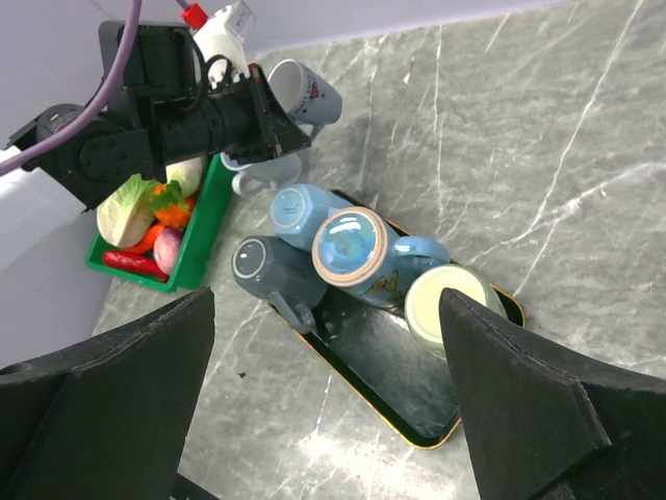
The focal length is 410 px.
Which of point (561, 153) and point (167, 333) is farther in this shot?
point (561, 153)

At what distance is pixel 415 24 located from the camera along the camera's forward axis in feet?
2.003

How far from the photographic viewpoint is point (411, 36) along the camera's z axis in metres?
0.609

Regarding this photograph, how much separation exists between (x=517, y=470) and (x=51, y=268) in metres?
0.824

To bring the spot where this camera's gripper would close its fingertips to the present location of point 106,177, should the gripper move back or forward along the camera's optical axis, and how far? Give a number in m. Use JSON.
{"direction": "forward", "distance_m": 0.183}

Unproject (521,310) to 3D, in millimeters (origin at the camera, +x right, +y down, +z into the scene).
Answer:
(179, 63, 403)

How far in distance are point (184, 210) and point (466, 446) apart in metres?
0.510

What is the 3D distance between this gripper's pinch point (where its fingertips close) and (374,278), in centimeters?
25.2

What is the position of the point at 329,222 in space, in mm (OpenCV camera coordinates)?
(-12, -26, 427)

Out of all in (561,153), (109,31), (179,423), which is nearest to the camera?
(179,423)

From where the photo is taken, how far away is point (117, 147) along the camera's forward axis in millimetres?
328

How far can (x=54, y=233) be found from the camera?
70.5 cm

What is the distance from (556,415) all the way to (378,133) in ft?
1.798

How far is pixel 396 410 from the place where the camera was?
447 mm

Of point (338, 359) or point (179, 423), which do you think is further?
point (338, 359)

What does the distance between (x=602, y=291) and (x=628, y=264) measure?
0.036 meters

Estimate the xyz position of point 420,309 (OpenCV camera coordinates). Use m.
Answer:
(0.073, 0.057, 0.373)

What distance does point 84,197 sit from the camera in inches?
12.96

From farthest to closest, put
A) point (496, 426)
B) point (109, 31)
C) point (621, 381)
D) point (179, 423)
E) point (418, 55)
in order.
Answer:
1. point (418, 55)
2. point (109, 31)
3. point (179, 423)
4. point (496, 426)
5. point (621, 381)

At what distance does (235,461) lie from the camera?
0.524 metres

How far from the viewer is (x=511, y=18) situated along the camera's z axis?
1.765ft

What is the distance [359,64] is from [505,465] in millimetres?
646

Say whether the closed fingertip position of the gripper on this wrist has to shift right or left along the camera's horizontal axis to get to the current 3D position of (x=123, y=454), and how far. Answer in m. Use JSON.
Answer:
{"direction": "left", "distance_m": 0.042}

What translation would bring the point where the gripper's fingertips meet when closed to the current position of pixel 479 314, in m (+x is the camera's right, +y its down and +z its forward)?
(0.044, 0.000, -0.035)

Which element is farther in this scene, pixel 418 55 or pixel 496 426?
pixel 418 55

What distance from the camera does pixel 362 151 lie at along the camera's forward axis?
0.585 meters

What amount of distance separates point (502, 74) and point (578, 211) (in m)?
0.210
